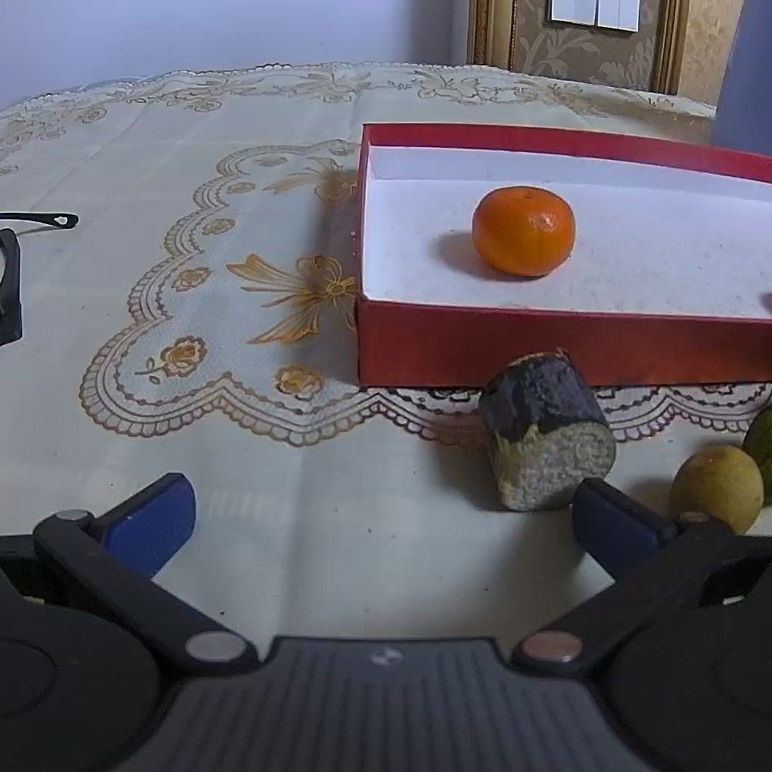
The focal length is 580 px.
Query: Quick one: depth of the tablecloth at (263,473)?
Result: About 16.1 centimetres
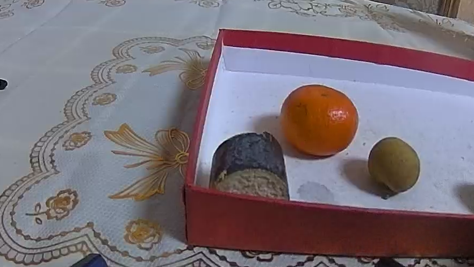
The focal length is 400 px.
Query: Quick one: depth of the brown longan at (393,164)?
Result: About 19.2 centimetres
